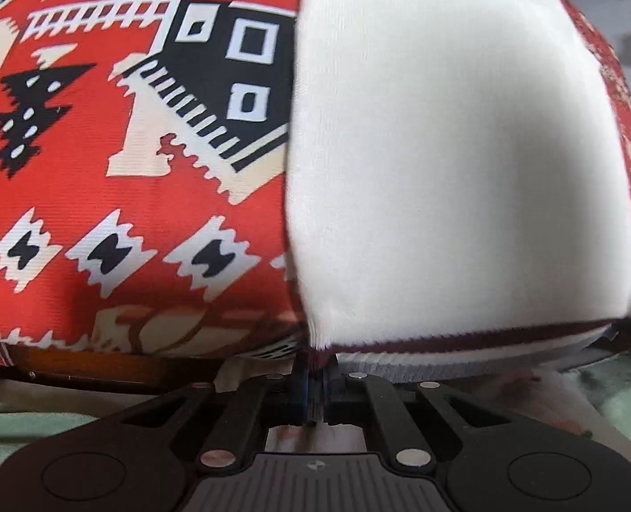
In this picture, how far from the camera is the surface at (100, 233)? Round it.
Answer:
That's 11 cm.
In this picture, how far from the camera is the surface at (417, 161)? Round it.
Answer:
That's 15 cm.
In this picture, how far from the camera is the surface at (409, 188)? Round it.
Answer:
That's 15 cm.
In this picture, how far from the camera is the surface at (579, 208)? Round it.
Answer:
That's 21 cm.
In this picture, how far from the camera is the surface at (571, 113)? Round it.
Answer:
That's 22 cm.
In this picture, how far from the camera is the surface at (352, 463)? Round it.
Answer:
That's 6 cm.
